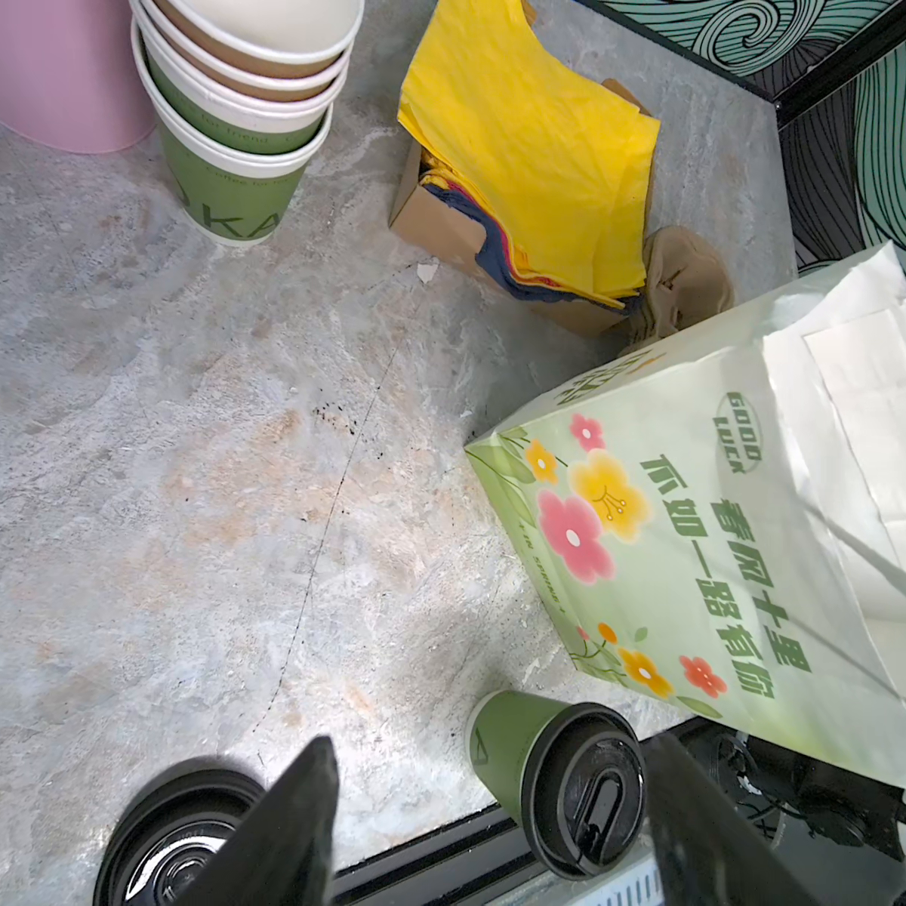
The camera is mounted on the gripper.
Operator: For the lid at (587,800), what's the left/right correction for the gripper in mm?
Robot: right by 54
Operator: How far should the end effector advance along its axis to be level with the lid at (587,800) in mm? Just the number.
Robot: 116
